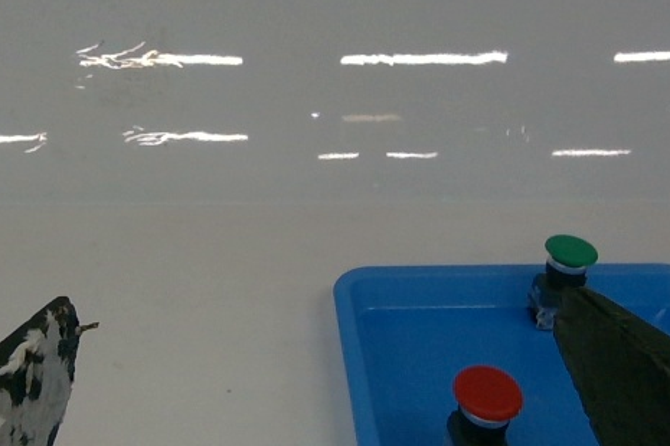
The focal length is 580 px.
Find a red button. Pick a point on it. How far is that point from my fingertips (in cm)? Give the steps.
Where the fingertips would meet: pixel (321, 316), depth ≈ 10.0 cm
Red button: pixel (487, 393), depth ≈ 32.8 cm
Ahead = object depth - fingertip depth = 32.8 - 10.0 = 22.8 cm
Right of the fingertips ≈ 11.4 cm
Down from the fingertips ≈ 9.6 cm
Total distance = sqrt(ahead^2 + right^2 + down^2) = sqrt(22.8^2 + 11.4^2 + 9.6^2) = 27.2 cm
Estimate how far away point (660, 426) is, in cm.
8.0
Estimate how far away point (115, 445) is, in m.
0.388
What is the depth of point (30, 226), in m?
0.626
